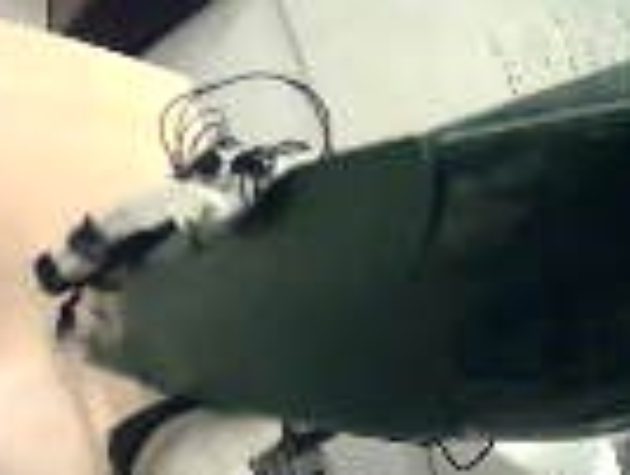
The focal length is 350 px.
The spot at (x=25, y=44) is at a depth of 420 mm.
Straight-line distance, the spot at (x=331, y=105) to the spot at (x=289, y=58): 262 mm.
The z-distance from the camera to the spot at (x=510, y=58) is 969 mm.
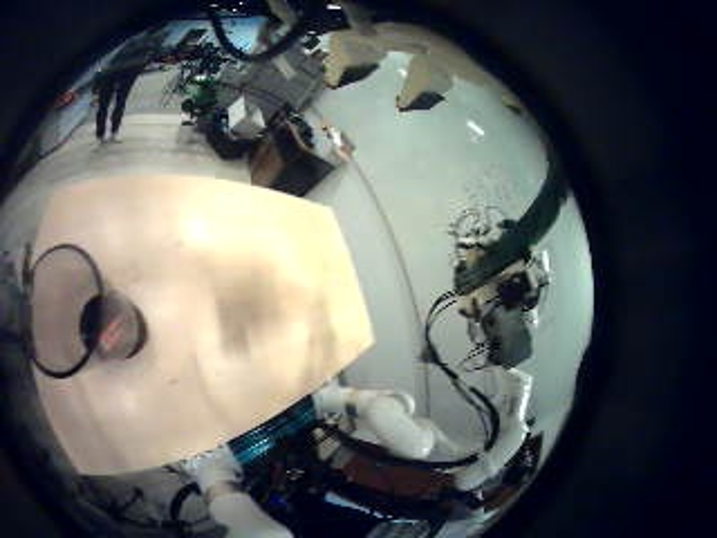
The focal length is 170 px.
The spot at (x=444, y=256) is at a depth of 819 mm.
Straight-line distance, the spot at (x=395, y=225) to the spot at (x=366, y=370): 1220 mm.
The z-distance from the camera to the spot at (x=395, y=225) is 1036 mm.
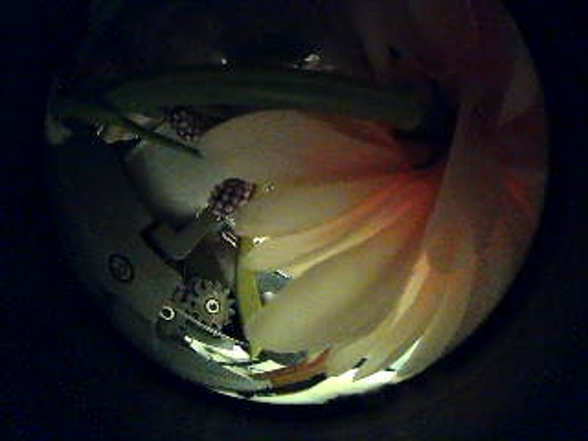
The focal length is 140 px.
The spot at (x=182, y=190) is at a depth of 1156 mm.
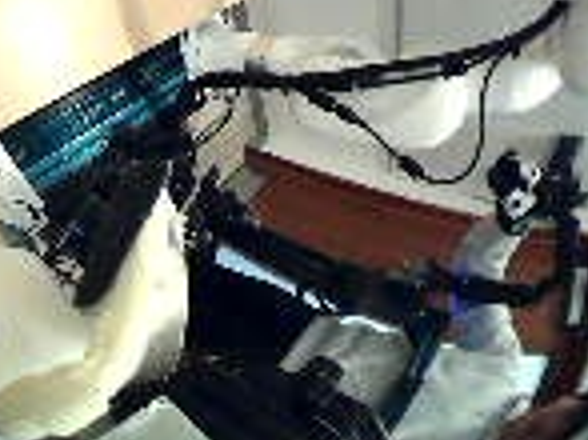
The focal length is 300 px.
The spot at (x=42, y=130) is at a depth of 317 mm.
